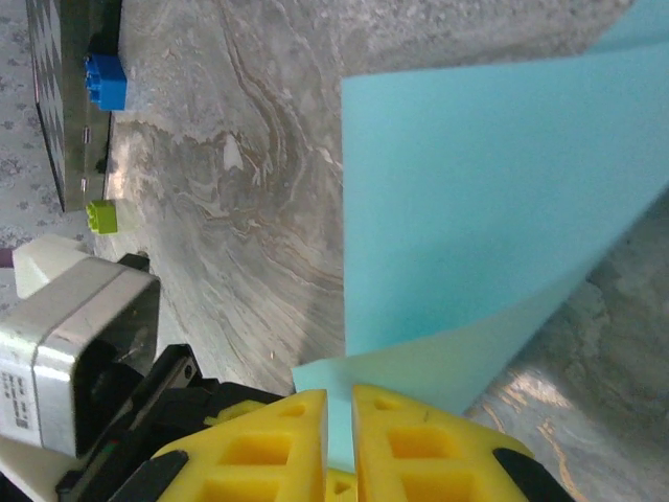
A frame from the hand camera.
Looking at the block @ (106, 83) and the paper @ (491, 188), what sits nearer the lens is the paper.
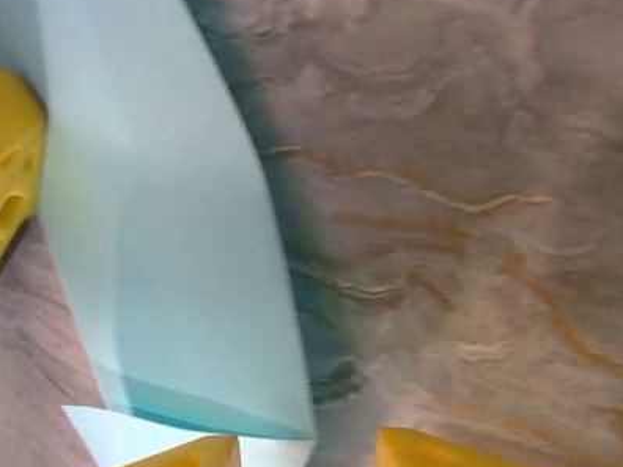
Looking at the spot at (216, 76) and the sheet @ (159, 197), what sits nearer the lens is the spot at (216, 76).
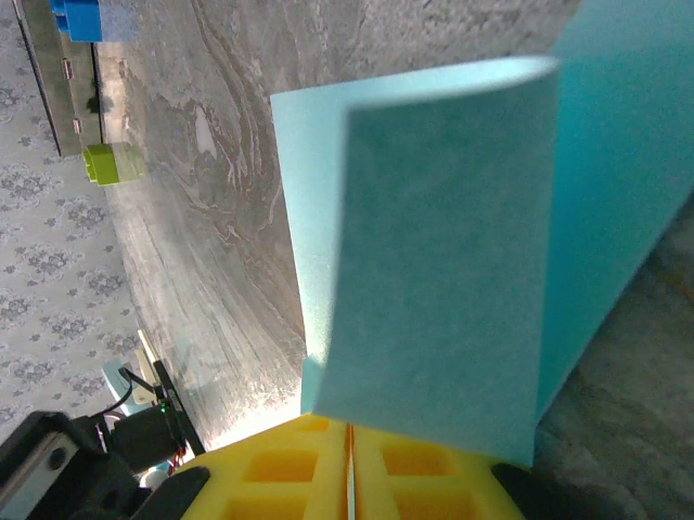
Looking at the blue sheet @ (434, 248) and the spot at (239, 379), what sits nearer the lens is the blue sheet @ (434, 248).
